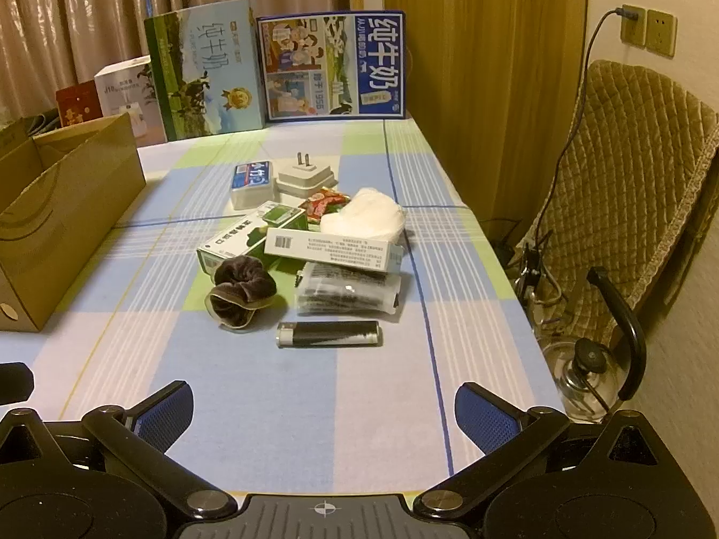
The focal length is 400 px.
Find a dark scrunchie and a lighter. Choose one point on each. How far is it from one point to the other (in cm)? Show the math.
Dark scrunchie: at (240, 297), depth ≈ 32.2 cm
Lighter: at (328, 334), depth ≈ 31.7 cm
Offset across the image ≈ 7.8 cm
Depth offset = 32.2 − 31.7 = 0.5 cm
Distance = √(offset across the image² + depth offset²) = √(7.8² + 0.5²) = 7.8 cm
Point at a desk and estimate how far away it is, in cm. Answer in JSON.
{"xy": [272, 401], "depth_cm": 28.1}
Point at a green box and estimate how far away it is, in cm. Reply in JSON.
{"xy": [245, 240], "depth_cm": 39.4}
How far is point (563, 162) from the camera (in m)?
0.797
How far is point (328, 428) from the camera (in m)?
0.261
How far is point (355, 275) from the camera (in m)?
0.346
